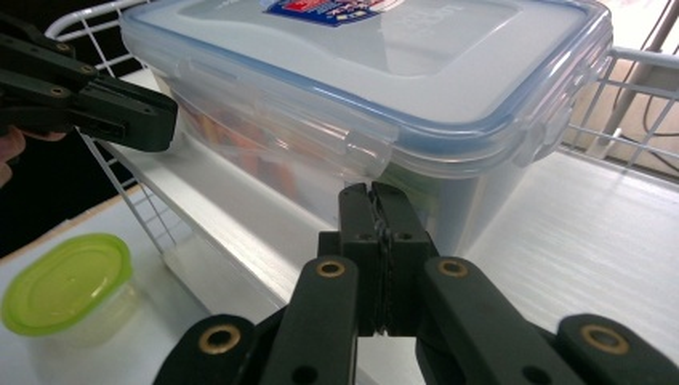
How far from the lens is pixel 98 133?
17.5 cm

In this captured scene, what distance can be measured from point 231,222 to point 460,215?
9.9 centimetres

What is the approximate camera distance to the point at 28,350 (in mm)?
331

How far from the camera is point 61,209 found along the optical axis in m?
0.99

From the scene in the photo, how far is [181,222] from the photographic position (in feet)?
1.45

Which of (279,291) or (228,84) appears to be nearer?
(279,291)

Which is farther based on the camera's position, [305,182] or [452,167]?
[305,182]

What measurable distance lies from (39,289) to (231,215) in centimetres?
28.0

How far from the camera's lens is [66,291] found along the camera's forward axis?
1.017 feet

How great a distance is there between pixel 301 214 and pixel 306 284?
0.328ft

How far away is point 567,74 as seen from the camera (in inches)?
5.04

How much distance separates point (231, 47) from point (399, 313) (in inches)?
4.94

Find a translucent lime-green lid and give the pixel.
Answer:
[66,283]

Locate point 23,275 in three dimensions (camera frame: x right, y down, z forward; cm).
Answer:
(-29.7, 7.8, 32.5)

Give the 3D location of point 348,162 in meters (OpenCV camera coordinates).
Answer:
(0.003, -0.009, 0.109)

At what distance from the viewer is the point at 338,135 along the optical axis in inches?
3.98

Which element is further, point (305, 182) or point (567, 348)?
point (305, 182)

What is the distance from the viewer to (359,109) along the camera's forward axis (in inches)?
3.73
